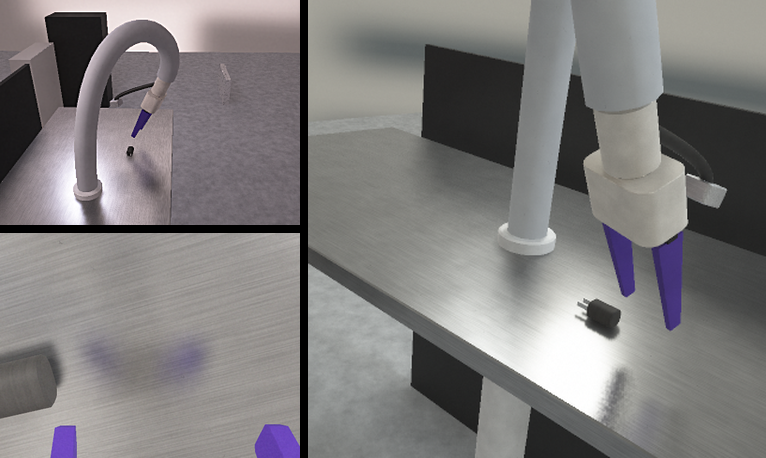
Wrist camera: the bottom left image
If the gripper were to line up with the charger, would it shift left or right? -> My answer: left.
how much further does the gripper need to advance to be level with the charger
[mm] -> 32mm along the approach axis.
